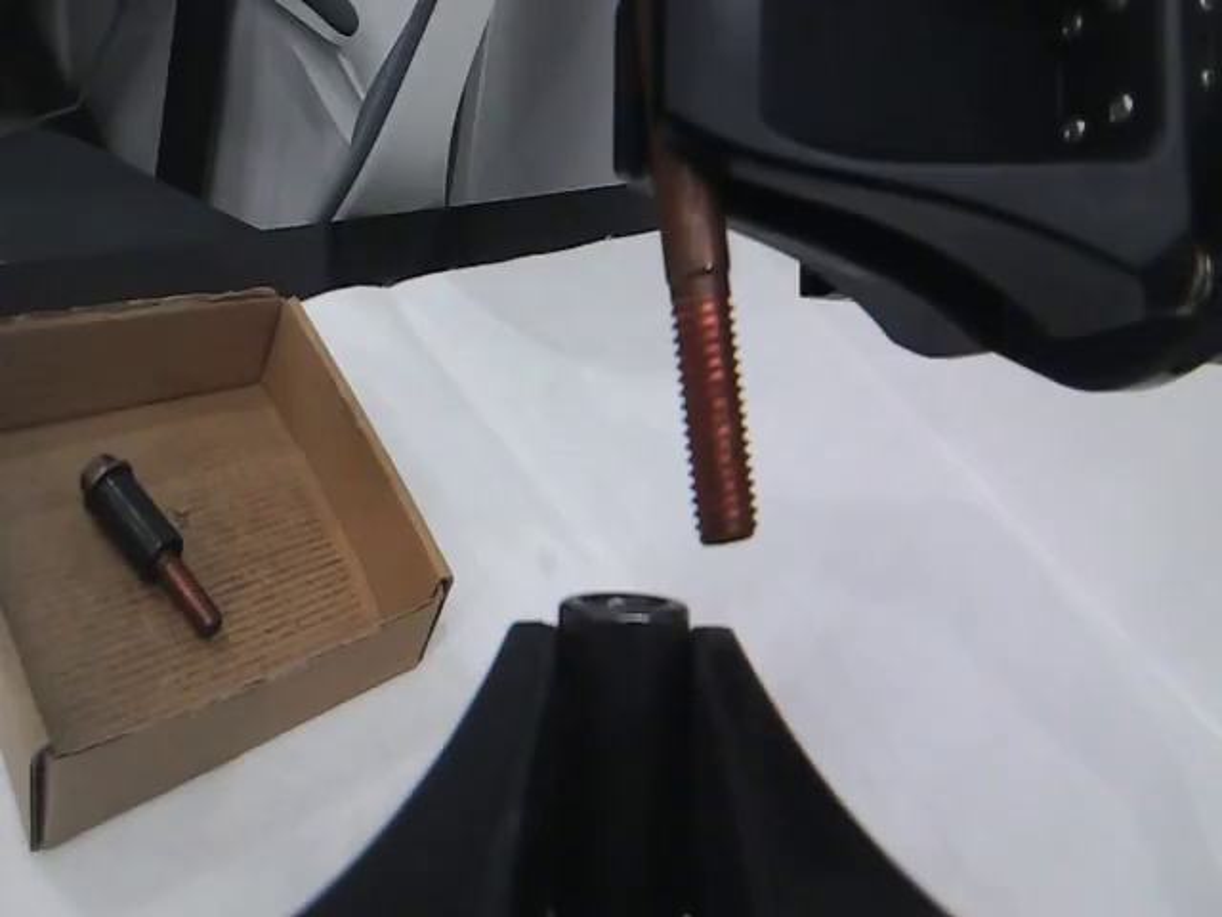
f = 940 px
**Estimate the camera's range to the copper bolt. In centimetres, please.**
Approximately 12.4 centimeters.

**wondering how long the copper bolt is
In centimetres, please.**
Estimated 5.2 centimeters.

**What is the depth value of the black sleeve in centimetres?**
That's 10.4 centimeters.

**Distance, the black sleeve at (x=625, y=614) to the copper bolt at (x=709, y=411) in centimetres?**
roughly 3.2 centimeters

